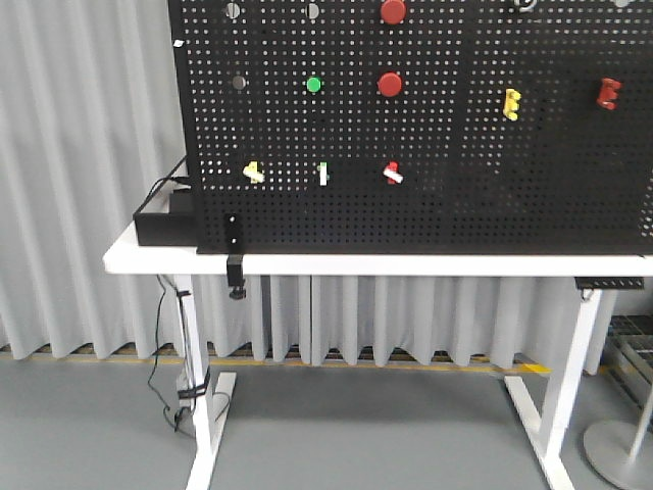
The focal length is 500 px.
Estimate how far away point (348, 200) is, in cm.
96.1
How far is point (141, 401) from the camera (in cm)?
182.0
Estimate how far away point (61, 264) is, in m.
1.894
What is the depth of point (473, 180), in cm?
94.0
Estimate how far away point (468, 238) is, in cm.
100.4
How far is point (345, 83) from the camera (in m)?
0.866
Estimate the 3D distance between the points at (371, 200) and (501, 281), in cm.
104.7
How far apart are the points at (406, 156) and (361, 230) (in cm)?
16.9
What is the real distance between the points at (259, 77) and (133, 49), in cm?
92.5
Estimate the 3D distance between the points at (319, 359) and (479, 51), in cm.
138.2
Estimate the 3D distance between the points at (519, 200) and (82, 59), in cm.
143.8
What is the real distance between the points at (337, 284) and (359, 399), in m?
0.427
